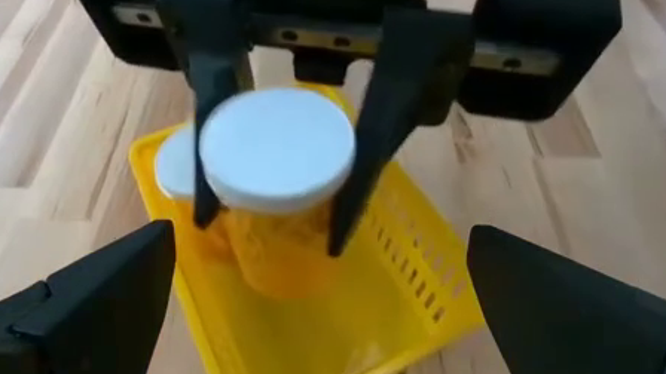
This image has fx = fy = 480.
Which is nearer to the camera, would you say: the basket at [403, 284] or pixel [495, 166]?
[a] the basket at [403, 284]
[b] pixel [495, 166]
a
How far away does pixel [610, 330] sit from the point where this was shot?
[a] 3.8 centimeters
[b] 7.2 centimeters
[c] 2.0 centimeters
b
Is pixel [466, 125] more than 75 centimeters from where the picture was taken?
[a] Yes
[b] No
b
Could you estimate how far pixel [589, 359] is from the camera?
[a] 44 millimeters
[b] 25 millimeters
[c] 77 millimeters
c
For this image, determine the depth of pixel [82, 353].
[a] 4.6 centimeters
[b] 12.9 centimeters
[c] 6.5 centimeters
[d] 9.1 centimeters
c
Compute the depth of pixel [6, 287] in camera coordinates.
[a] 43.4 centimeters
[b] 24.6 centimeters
b
